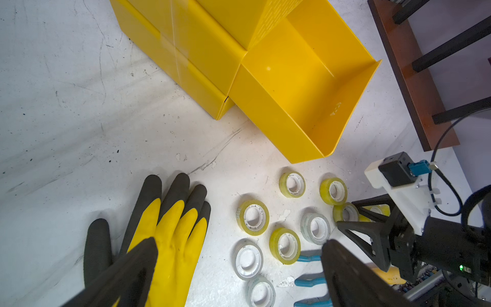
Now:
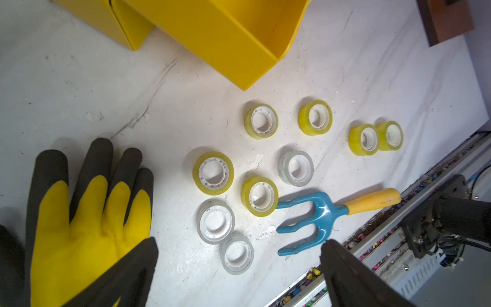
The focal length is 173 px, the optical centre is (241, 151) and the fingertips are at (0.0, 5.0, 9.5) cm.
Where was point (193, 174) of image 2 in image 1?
[239, 215]
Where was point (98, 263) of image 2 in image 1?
[160, 270]
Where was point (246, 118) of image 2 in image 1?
[281, 179]
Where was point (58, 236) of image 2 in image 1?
[147, 238]
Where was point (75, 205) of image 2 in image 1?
[159, 218]
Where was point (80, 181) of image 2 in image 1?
[166, 201]
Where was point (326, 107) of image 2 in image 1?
[343, 185]
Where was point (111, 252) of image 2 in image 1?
[170, 263]
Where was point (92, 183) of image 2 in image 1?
[176, 204]
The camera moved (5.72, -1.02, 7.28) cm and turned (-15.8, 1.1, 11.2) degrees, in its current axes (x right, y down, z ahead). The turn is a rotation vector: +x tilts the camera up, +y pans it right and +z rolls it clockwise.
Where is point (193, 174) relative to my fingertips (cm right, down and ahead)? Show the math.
Match in image 1: (239, 215)
Lens distortion: small
With the camera's turn undone = (239, 215) rotated by (15.8, -1.1, -11.2) degrees = (243, 164)
Parallax in x = 243 - 193 = 50 px
Pixels from centre = 243 - 241 = 2 px
Depth = (focal length · move right - pixels from centre · move ahead) / parallax = (173 · 5.72 - 2 · 7.28) / 50 = (989.56 - 14.56) / 50 = 975 / 50 = 19.5 cm
Right of the camera = (x - centre x) · depth / focal length = (193 - 241) · 19.5 / 173 = -5.4 cm
Down from the camera = (y - centre y) · depth / focal length = (174 - 151) · 19.5 / 173 = 2.6 cm
Offset = (right, down, depth) - fingertips = (-5.4, 2.6, 19.5) - (0.0, 5.0, 9.5) = (-5.4, -2.4, 10.0) cm
Between the fingers? no
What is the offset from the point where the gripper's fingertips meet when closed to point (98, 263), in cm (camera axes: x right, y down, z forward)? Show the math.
Match in image 1: (160, 270)
Lens distortion: small
With the camera's turn undone = (160, 270) rotated by (15.8, -1.1, -11.2) degrees = (185, 222)
Parallax in x = 185 - 98 = 87 px
Pixels from centre = 185 - 241 = -56 px
Depth = (focal length · move right - pixels from centre · move ahead) / parallax = (173 · 5.72 - (-56) · 7.28) / 87 = (989.56 - (-407.68)) / 87 = 1397.24 / 87 = 16.1 cm
Right of the camera ≈ -13.4 cm
Down from the camera ≈ 9.8 cm
Offset = (right, down, depth) - fingertips = (-13.4, 9.8, 16.1) - (0.0, 5.0, 9.5) = (-13.4, 4.8, 6.6) cm
Between the fingers? no
